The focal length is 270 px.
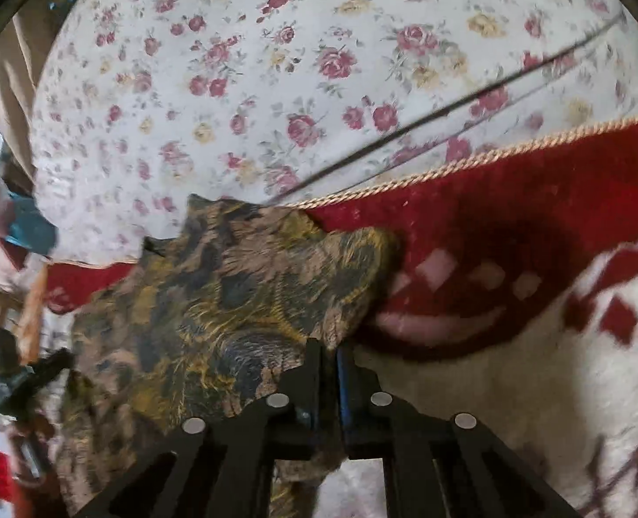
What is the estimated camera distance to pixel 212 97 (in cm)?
21.1

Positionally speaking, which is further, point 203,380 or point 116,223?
point 116,223

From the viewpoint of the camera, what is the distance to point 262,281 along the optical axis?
0.164 m

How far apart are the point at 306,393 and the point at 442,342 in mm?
81

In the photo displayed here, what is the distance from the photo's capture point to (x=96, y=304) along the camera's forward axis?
0.933ft

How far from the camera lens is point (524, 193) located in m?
0.137

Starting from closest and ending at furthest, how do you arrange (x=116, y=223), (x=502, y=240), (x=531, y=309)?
(x=531, y=309), (x=502, y=240), (x=116, y=223)

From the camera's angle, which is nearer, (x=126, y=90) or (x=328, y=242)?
(x=328, y=242)

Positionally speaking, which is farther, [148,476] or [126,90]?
[126,90]

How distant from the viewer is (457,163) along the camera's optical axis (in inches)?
6.95

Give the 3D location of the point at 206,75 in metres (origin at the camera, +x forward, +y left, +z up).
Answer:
(0.204, 0.110, 0.182)

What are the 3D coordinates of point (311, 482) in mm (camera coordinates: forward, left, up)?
(96, 4, -105)

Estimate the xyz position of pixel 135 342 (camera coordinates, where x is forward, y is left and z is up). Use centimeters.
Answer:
(19.0, 16.2, -7.0)

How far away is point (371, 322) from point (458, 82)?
0.174m

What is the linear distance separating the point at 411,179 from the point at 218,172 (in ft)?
0.587

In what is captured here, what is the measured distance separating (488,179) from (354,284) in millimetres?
124

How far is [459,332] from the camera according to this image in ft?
0.400

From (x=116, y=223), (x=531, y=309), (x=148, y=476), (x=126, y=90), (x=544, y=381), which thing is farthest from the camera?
(x=116, y=223)

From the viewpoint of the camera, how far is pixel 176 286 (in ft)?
0.677

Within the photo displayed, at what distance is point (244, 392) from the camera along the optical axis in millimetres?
115

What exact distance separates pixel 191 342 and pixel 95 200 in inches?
16.74

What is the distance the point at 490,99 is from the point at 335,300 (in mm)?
176

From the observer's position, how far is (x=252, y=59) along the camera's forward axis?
0.185m
